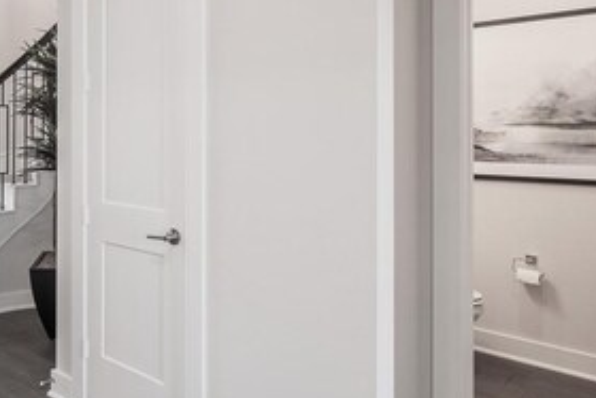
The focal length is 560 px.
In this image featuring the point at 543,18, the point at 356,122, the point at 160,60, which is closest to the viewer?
the point at 356,122

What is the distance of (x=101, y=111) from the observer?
234cm

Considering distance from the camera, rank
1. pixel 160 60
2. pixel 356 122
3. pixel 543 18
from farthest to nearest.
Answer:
pixel 543 18, pixel 160 60, pixel 356 122

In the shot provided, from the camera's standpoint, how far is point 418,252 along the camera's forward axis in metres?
2.31

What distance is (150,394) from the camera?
2.33m

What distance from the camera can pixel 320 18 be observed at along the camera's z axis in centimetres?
172

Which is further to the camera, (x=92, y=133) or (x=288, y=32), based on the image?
(x=92, y=133)

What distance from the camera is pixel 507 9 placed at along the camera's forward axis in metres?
3.73

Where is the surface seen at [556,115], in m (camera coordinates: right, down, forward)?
(1.44, -0.52, 3.67)

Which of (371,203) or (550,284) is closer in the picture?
(371,203)

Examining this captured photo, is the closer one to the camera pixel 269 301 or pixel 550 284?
pixel 269 301

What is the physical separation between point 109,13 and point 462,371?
1.99 metres

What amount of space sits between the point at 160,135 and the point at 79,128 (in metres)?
0.52

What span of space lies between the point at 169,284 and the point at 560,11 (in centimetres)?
282

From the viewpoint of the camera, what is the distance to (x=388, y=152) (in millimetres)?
1712

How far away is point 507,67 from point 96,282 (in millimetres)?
2789

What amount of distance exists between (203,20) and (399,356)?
55.1 inches

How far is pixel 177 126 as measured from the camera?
2.07 metres

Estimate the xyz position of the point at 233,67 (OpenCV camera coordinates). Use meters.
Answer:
(-0.24, -0.47, 1.91)

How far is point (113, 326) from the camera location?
2.41 m

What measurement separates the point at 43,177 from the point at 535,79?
3.36m

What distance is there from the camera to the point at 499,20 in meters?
3.74

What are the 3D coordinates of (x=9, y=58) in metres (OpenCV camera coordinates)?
(-2.62, -1.27, 4.51)
